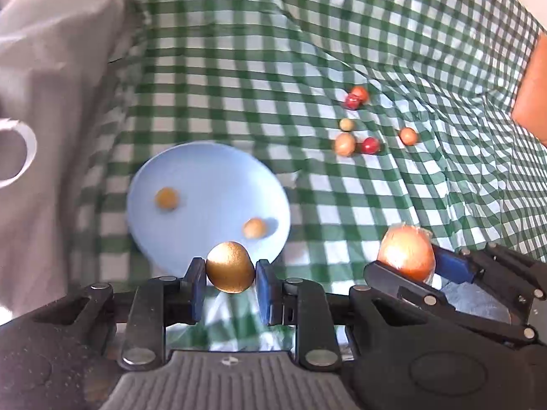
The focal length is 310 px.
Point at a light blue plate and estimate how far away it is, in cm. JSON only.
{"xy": [223, 186], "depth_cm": 41.3}
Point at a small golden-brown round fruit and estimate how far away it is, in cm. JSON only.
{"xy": [230, 270], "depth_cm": 12.7}
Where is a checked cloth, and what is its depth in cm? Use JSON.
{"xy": [263, 16], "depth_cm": 57.9}
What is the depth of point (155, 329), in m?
0.069
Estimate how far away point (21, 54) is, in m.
0.271
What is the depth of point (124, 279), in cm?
31.6
